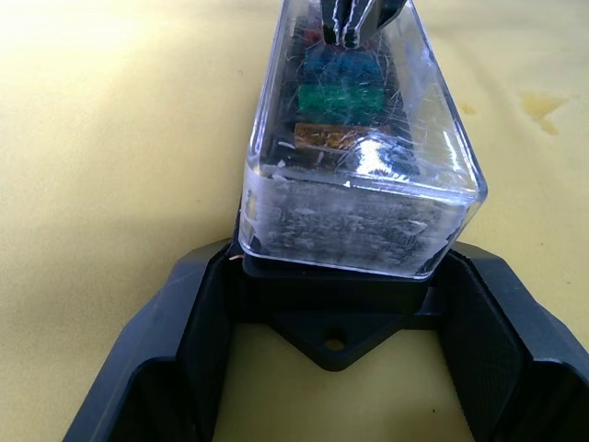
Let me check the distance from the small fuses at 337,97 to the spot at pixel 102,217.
7.5 centimeters
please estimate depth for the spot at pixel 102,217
10.5 centimeters
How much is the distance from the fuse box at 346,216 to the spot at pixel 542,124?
11.9 centimeters
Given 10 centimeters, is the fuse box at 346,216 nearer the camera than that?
Yep
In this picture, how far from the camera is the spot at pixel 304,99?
7.6 centimeters
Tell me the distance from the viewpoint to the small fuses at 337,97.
8.5 centimeters
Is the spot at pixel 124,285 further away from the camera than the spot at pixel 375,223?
Yep
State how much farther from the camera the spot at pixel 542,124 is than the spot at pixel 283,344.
5.6 centimeters
